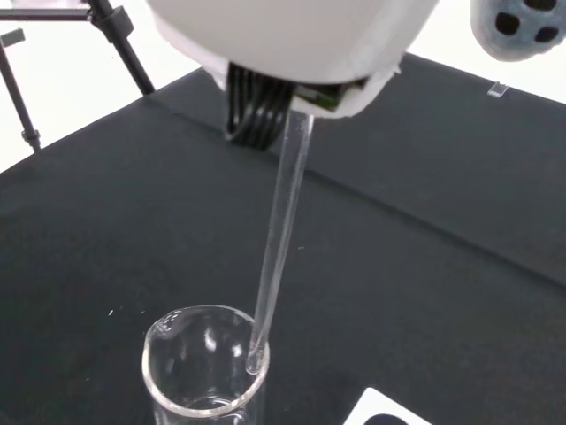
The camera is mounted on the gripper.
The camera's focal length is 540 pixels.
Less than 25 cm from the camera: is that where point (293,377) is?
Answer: No
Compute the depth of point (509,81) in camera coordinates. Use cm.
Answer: 75.4 cm
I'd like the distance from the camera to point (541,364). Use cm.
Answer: 41.9 cm
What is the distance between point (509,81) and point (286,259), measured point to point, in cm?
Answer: 46.9 cm
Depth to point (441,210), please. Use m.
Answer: 0.546 m
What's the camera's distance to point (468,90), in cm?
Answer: 72.6 cm
